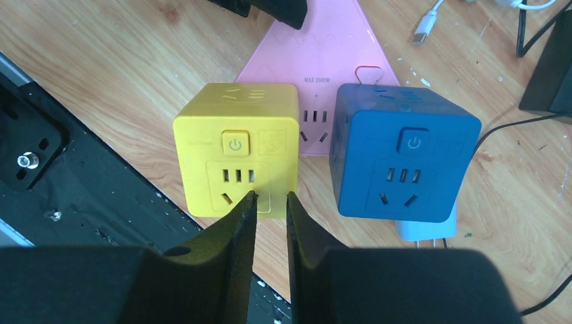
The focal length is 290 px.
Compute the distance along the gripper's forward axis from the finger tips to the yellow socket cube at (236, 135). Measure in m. Along where the gripper points, the separation between its tips and the yellow socket cube at (236, 135) is 0.012 meters.
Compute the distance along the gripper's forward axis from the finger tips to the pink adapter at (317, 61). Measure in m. Along where the gripper points, the separation between its tips and the pink adapter at (317, 61) is 0.080 meters.
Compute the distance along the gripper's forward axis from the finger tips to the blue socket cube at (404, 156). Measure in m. Along where the gripper points, the separation between its tips and the blue socket cube at (404, 156) is 0.008 meters.
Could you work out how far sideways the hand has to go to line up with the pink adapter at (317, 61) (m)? Laterally, the pink adapter at (317, 61) lies away from the gripper tips by 0.026 meters right.
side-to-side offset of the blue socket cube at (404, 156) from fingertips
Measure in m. Measured left/right from the fingertips, the blue socket cube at (404, 156) sits 0.063 meters right.
